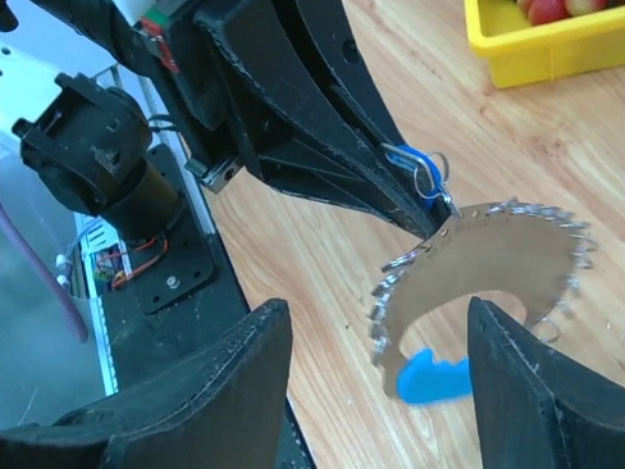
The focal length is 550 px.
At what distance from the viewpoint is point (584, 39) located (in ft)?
1.368

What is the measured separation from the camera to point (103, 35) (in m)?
0.225

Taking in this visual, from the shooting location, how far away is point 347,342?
400 millimetres

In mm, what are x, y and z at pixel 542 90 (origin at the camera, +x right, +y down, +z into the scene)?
(200, -126, 459)

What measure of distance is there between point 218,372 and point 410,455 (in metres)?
0.280

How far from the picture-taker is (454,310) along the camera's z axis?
38.0 centimetres

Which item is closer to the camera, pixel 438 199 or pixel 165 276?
pixel 438 199

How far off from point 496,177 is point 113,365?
0.347 meters

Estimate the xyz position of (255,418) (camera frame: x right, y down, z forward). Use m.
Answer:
(-0.011, 0.035, 0.107)

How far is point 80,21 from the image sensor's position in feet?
0.750

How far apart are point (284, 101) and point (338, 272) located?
10.41 inches

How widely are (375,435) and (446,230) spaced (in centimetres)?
19.2

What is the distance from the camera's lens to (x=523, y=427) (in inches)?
3.31

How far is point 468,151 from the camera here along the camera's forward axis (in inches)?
17.83

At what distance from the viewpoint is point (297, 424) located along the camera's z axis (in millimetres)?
382

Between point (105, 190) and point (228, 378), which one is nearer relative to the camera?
point (228, 378)

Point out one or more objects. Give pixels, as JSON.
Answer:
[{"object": "dangling blue tag", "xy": [434, 378]}]

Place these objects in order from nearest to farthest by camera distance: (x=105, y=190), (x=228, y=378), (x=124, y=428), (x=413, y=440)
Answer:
(x=124, y=428), (x=228, y=378), (x=413, y=440), (x=105, y=190)
